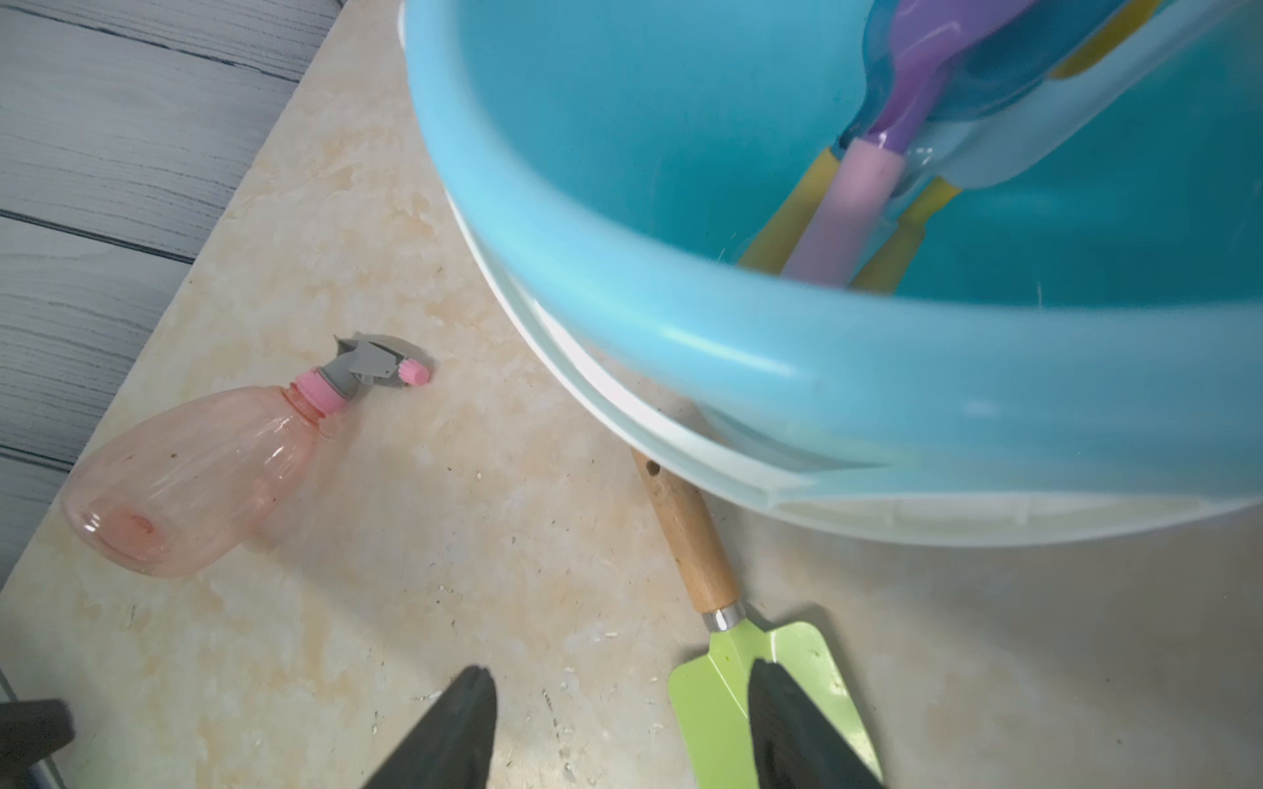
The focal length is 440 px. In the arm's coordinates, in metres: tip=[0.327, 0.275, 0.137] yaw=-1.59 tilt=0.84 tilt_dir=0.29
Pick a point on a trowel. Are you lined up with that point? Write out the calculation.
Trowel: at (721, 618)
Going straight down, the gripper lands at: (705, 626)
Offset right in the picture: about 0.008 m
Offset up in the picture: about 0.003 m
Picture right, in the arm's axes = (cos(yaw), sin(yaw)) = (cos(-1.59), sin(-1.59)) = (-0.019, -1.000)
Picture up, in the arm's axes = (-sin(yaw), cos(yaw)) = (1.000, -0.019)
Move = offset right * picture right + offset up * picture up = 0.008 * (-0.019, -1.000) + 0.003 * (1.000, -0.019) = (0.003, -0.008) m
Goal = tip + move = (0.327, 0.275) + (0.003, -0.008) = (0.330, 0.267) m
Distance to move = sqrt(0.003^2 + (-0.008)^2) = 0.009 m
Lined up (within 0.02 m)? 0.009 < 0.02, so yes
